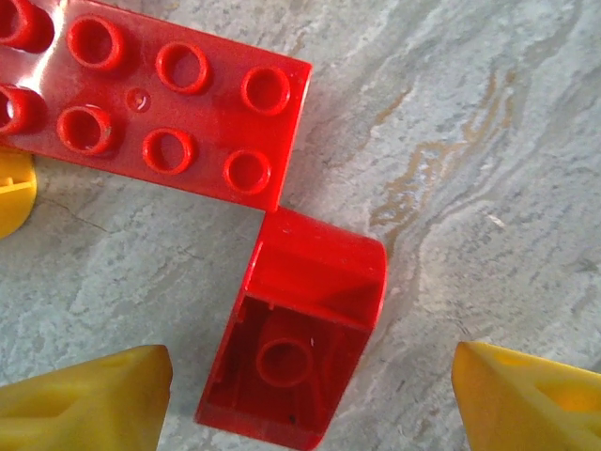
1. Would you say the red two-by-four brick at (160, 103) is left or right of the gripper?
Looks like left.
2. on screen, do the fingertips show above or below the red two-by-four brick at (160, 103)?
The fingertips appear below the red two-by-four brick at (160, 103) in the photo.
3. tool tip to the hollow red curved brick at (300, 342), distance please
About 0.4 inches straight-line.
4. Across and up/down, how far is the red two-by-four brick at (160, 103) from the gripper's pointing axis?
It's 1.2 inches to the left and 2.5 inches up in the gripper's frame.
